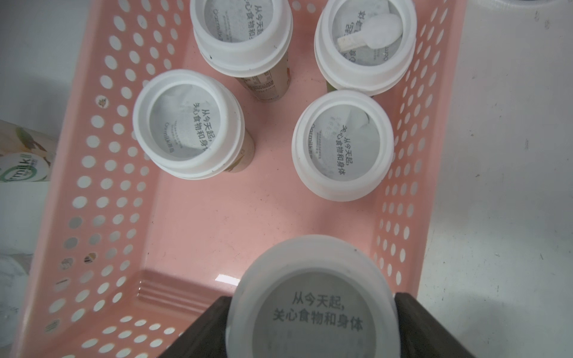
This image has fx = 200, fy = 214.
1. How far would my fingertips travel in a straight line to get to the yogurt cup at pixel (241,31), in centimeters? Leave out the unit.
17.1
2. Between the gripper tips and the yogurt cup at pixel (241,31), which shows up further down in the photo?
the gripper tips
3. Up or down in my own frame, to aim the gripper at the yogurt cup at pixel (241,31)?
up
